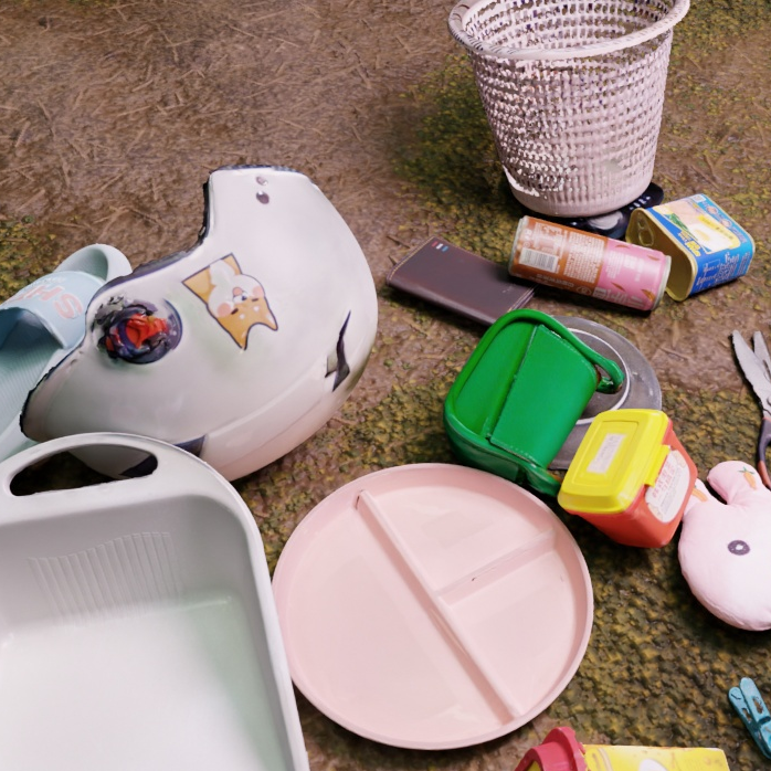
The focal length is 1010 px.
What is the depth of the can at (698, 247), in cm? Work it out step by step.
Opposite edges: (662, 203), (724, 283)
True size ≈ 10.0 cm
Size in pixels = √((724 − 662)² + (283 − 203)²) = 101 px
Distance = focal length × true size / size in pixels = 1010 × 10.0 / 101 = 100.0 cm
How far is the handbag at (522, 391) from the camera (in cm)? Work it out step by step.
Opposite edges: (555, 318), (466, 464)
True size ≈ 13.8 cm
Size in pixels = √((555 − 466)² + (464 − 318)²) = 171 px
Distance = focal length × true size / size in pixels = 1010 × 13.8 / 171 = 81.5 cm
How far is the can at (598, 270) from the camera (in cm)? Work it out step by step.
Opposite edges: (512, 243), (666, 285)
True size ≈ 15.0 cm
Size in pixels = √((666 − 512)² + (285 − 243)²) = 160 px
Distance = focal length × true size / size in pixels = 1010 × 15.0 / 160 = 94.7 cm
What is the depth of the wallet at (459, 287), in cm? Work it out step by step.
Opposite edges: (406, 256), (521, 307)
True size ≈ 11.9 cm
Size in pixels = √((521 − 406)² + (307 − 256)²) = 126 px
Distance = focal length × true size / size in pixels = 1010 × 11.9 / 126 = 95.4 cm
